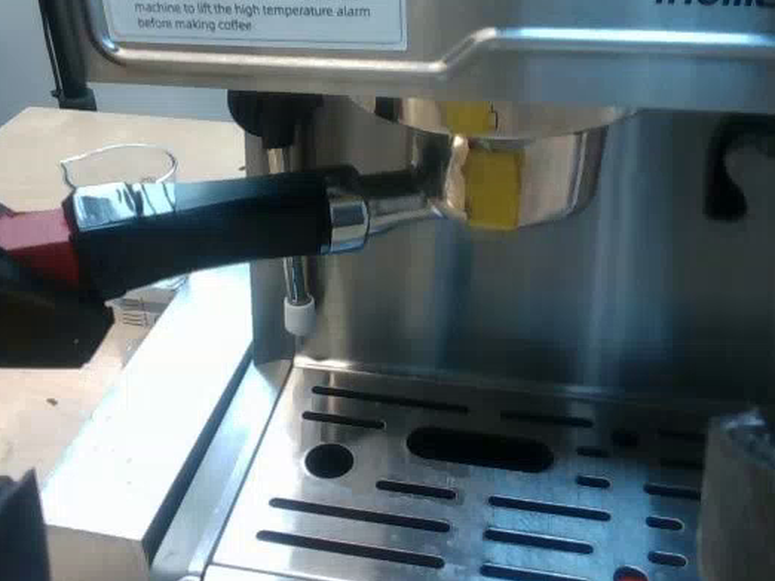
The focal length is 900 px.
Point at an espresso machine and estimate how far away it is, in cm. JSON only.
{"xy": [545, 272], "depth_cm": 34.8}
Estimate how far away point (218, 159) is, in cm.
69.9
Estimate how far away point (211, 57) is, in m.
0.209
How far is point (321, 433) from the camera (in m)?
0.361
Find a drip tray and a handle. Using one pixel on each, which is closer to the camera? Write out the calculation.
Drip tray: at (469, 500), depth ≈ 33.0 cm
Handle: at (140, 235), depth ≈ 24.6 cm
Depths: 24.6 < 33.0
Closer: handle
